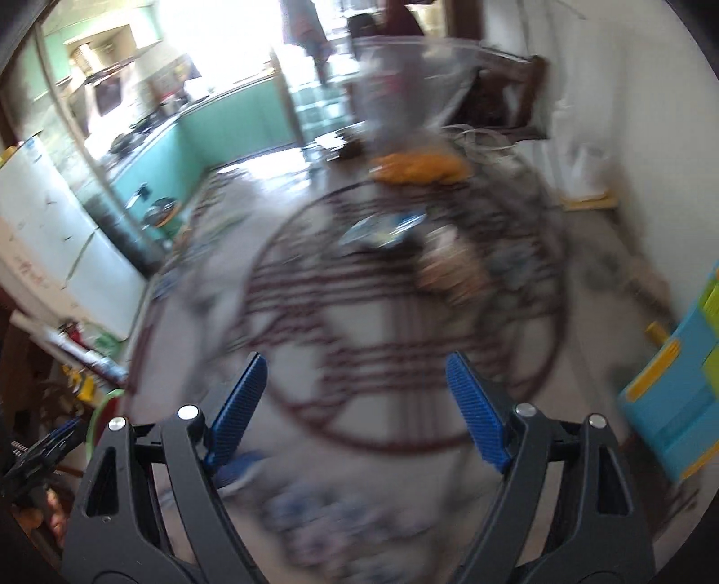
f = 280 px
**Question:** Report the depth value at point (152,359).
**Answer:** I'd estimate 1.1 feet.

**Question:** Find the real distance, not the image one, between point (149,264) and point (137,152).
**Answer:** I'd say 3.0 feet.

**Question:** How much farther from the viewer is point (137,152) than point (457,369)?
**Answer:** I'd say 4.5 feet.

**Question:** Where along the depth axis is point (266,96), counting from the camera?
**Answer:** About 6.5 feet.

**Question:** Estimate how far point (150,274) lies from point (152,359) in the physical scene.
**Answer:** They're about 6.0 feet apart.

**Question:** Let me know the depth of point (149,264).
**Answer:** About 5.4 feet.

